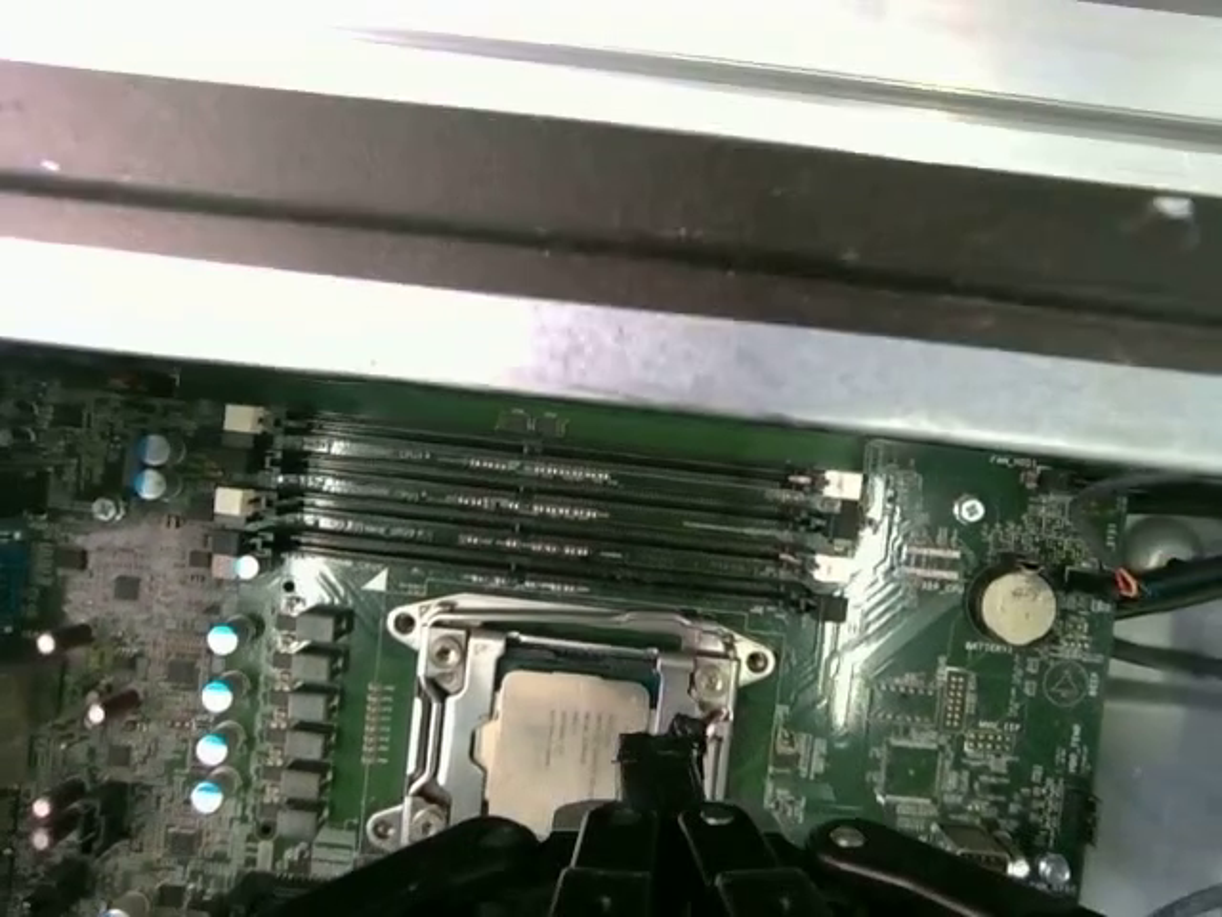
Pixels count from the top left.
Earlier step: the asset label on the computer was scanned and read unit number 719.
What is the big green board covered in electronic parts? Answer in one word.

Motherboard

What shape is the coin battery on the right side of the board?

It is round and flat, like a coin.

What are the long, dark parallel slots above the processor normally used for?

Holding memory (RAM) modules

Estimate the camera's range to the coin battery near [1012, 604]. Give it in metres.

Close to 0.198 m.

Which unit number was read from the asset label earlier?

Unit number 719

width of the coin battery near [1012, 604] (metres)?

0.020 m, roughly.

